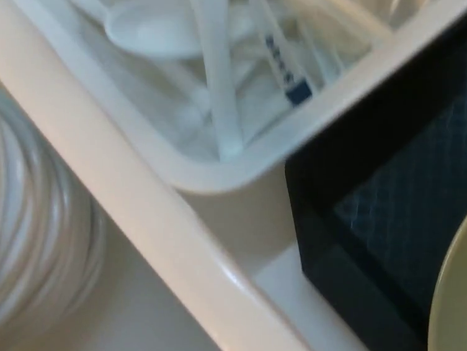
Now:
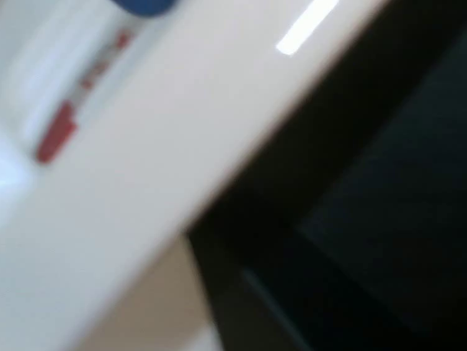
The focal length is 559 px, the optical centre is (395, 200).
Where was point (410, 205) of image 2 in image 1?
[393, 217]
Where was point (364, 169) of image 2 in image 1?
[374, 197]
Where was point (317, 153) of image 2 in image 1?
[354, 186]
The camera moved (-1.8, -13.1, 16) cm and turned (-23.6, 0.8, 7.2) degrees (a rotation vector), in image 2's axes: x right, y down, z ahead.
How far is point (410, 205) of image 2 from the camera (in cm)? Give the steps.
Same point in image 1: (393, 217)
Lens distortion: small
Corrected for the turn = (393, 217) rotated by (23.6, -0.8, -7.2) degrees = (372, -23)
Parallax in y = -23 - 205 = -228 px
Pixels from centre = -23 - 200 = -223 px
Depth = (focal length * move down - pixels from centre * move ahead) / parallax = (559 * (-13.1) - (-223) * 16) / (-228) = (-7322.9 - (-3568)) / (-228) = -3754.9 / (-228) = 16.5 cm
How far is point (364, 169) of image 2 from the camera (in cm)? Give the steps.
Same point in image 1: (374, 197)
Lens distortion: small
Corrected for the turn = (374, 197) rotated by (23.6, -0.8, -7.2) degrees = (348, -44)
Parallax in y = -44 - 169 = -213 px
Pixels from centre = -44 - 200 = -244 px
Depth = (focal length * move down - pixels from centre * move ahead) / parallax = (559 * (-13.1) - (-244) * 16) / (-213) = (-7322.9 - (-3904)) / (-213) = -3418.9 / (-213) = 16.1 cm
